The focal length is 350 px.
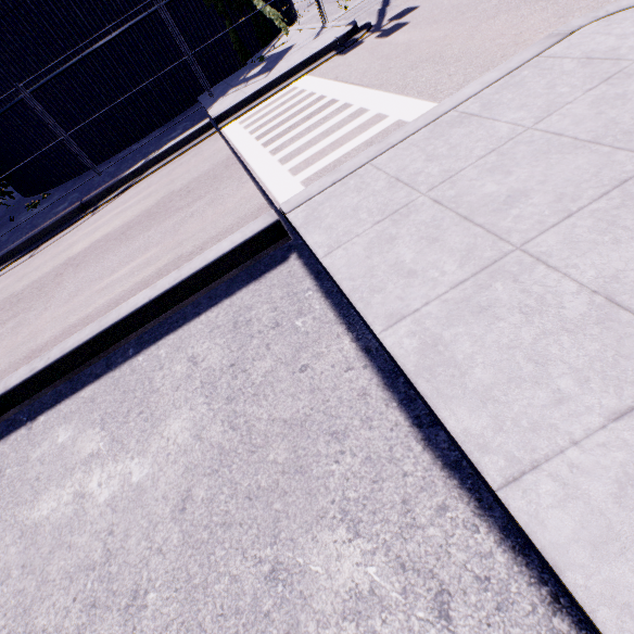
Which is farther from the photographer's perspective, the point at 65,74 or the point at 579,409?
the point at 65,74

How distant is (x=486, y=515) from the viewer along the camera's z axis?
1946 mm

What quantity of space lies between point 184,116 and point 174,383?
513 inches

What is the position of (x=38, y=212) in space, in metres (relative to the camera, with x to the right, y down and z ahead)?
(-10.25, -3.86, 12.70)

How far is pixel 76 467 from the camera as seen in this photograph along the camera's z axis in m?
3.79

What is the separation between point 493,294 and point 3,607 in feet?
15.7

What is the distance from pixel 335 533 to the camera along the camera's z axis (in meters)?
2.19

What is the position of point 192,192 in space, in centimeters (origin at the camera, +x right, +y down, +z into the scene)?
(-269, -269, 748)

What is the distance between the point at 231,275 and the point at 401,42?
24.4 ft

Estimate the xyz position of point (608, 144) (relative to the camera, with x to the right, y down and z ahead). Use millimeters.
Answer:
(2444, -1445, 2925)

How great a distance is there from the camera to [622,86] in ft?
10.9

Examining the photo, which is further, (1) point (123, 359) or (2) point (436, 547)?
(1) point (123, 359)

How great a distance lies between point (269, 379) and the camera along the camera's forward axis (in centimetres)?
345

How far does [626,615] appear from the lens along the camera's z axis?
4.37 feet

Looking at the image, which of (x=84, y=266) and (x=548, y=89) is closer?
(x=548, y=89)

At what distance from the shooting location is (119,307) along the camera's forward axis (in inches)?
186

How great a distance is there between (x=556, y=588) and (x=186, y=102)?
17016 mm

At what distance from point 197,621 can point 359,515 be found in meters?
1.16

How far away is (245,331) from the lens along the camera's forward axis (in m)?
4.08

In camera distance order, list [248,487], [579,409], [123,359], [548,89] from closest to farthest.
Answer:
[579,409]
[248,487]
[548,89]
[123,359]

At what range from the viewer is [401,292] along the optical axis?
283 cm

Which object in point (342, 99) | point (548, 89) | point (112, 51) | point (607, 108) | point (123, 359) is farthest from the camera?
point (112, 51)

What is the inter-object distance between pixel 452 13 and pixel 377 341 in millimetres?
9108
